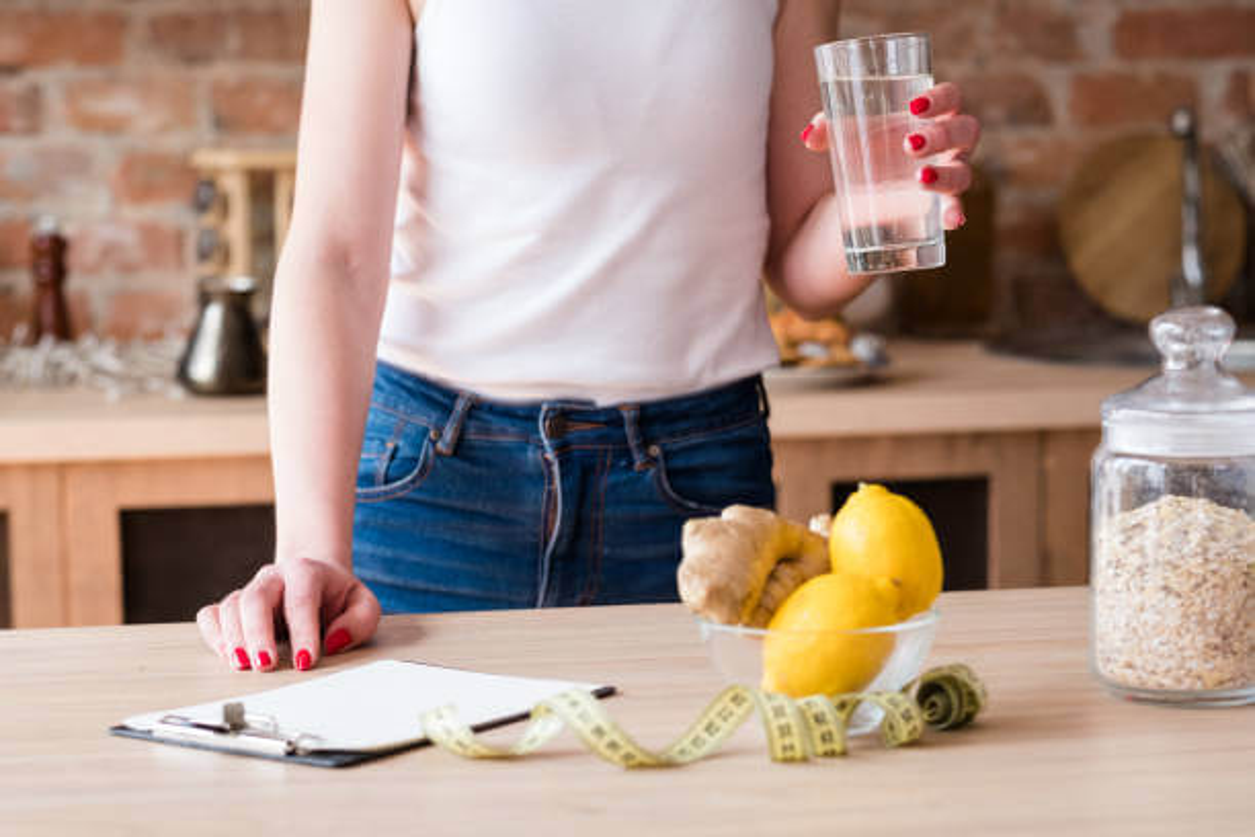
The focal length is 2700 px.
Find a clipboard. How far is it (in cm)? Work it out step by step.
Location: (347, 714)
Edges: (109, 731), (610, 686)
Size in pixels = sqrt((610 - 109)^2 + (731 - 686)^2) = 503 px
Real size: about 29.1 cm
Depth = focal length * real size / size in pixels = 2700 * 29.1 / 503 = 156.2 cm
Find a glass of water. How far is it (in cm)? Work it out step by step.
Location: (880, 150)
Edges: (866, 37), (893, 269)
Size in pixels = sqrt((893 - 866)^2 + (269 - 37)^2) = 234 px
Real size: about 14.9 cm
Depth = focal length * real size / size in pixels = 2700 * 14.9 / 234 = 171.9 cm
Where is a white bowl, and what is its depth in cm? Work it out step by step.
Location: (888, 678)
Edges: (706, 649), (925, 659)
Size in pixels = sqrt((925 - 706)^2 + (659 - 649)^2) = 219 px
Real size: about 12.5 cm
Depth = focal length * real size / size in pixels = 2700 * 12.5 / 219 = 154.1 cm
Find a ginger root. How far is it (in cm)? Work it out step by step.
Location: (745, 565)
Edges: (679, 579), (827, 544)
Size in pixels = sqrt((827 - 679)^2 + (579 - 544)^2) = 152 px
Real size: about 8.6 cm
Depth = focal length * real size / size in pixels = 2700 * 8.6 / 152 = 152.8 cm
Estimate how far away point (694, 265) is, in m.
2.143
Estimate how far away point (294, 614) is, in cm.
171.5
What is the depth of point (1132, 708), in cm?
158.5
